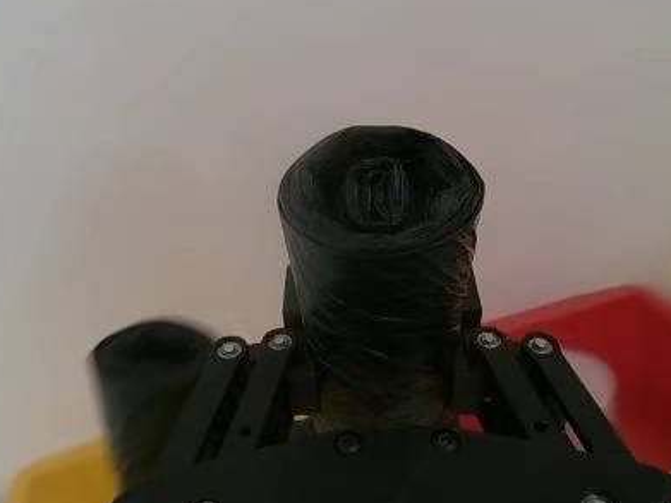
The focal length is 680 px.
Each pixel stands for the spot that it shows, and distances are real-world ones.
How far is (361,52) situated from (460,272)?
26.1cm

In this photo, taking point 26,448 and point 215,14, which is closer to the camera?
point 215,14

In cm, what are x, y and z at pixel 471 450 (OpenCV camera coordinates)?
(2.4, 3.5, 11.9)

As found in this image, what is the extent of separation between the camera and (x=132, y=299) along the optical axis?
1.355ft

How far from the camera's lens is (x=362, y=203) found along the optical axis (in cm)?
14.7

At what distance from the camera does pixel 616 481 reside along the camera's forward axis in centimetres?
11.0

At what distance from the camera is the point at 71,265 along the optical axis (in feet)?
1.29

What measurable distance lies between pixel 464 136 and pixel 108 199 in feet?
0.71

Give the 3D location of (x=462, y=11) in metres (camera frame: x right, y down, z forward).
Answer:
(0.074, -0.141, 0.388)

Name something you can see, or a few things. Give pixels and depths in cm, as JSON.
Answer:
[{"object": "garbage bag", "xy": [378, 218], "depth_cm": 14.6}]

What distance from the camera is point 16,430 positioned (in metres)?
0.43

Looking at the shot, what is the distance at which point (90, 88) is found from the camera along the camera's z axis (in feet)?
1.17

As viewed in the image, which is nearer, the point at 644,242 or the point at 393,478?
the point at 393,478

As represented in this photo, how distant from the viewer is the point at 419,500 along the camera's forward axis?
0.355 feet

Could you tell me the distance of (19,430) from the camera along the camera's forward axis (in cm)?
43.3

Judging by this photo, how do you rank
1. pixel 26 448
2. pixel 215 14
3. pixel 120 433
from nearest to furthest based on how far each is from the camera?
1. pixel 120 433
2. pixel 215 14
3. pixel 26 448

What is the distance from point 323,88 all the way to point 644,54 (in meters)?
0.23

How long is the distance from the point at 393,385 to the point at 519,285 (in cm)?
34.1
